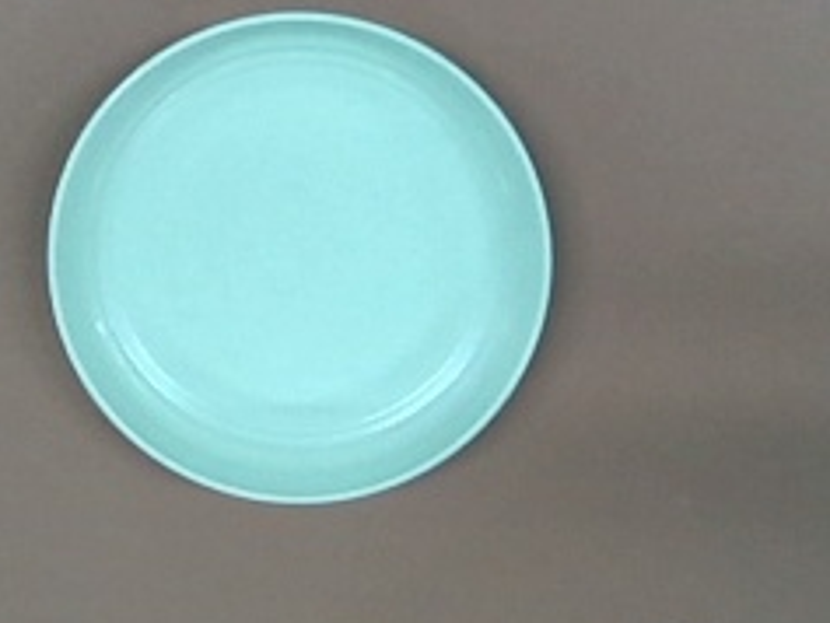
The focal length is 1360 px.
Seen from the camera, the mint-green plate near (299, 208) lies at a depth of 0.554 m.
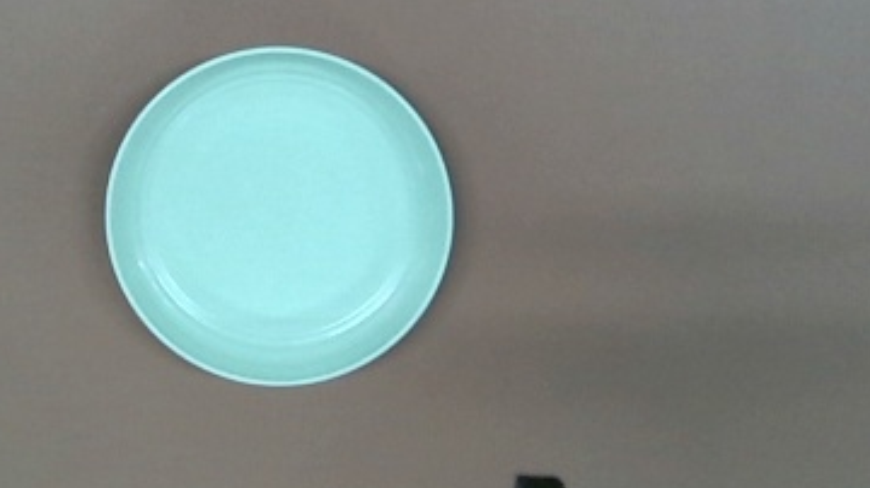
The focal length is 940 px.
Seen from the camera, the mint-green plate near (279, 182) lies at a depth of 0.554 m.
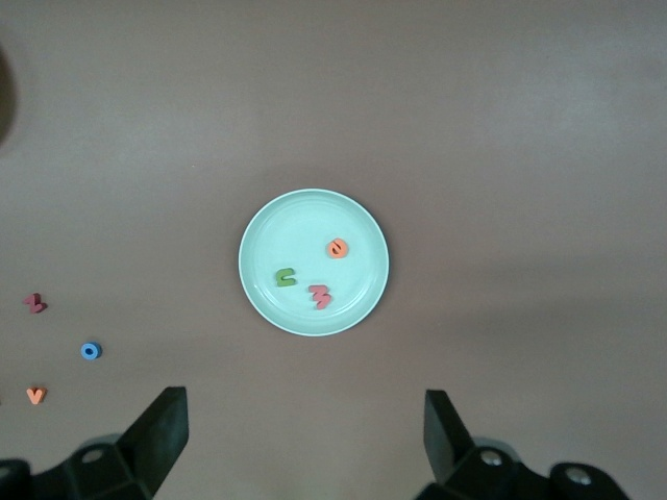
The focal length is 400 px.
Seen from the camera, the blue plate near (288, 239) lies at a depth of 0.550 m.
